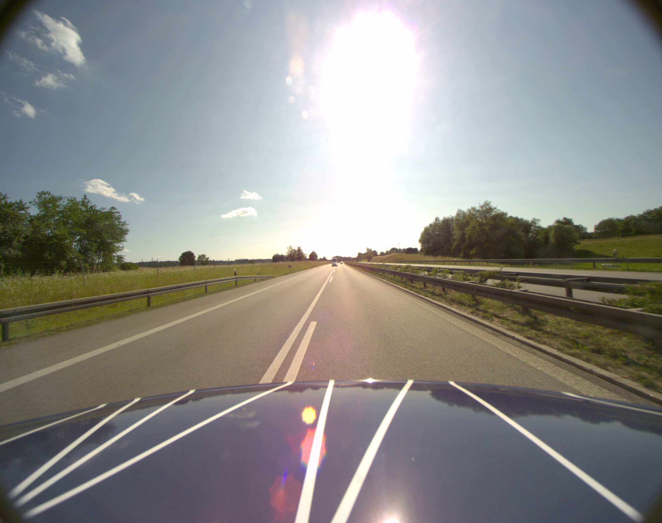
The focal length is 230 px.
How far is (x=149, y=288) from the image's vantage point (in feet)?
47.9

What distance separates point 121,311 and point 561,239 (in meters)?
111

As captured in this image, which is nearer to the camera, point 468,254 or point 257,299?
point 257,299

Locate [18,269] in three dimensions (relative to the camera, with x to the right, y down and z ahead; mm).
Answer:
(-35705, 618, 26433)

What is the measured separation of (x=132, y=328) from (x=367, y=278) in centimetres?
1679

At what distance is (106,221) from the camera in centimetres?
3944

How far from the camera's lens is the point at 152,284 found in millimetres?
15539

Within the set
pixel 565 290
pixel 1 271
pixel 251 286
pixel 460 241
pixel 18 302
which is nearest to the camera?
pixel 565 290

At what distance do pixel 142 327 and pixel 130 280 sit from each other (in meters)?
14.6

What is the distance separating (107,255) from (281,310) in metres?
48.6

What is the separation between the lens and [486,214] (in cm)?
6635

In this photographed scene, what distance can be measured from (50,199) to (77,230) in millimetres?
6275

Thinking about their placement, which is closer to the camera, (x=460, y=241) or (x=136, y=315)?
(x=136, y=315)

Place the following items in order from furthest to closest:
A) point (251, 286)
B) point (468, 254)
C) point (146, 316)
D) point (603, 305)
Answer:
point (468, 254)
point (251, 286)
point (146, 316)
point (603, 305)

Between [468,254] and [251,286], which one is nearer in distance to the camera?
[251,286]

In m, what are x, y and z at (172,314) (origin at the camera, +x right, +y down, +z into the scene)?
(-5.82, 1.82, 8.47)

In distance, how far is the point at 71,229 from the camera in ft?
111

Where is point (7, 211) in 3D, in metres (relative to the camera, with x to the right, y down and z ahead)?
(-35.28, -5.71, 25.26)

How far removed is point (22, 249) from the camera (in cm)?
2934

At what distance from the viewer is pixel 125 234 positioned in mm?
43033

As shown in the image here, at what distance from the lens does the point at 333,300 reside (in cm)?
993

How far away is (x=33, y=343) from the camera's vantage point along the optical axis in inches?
220

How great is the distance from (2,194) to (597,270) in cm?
5584
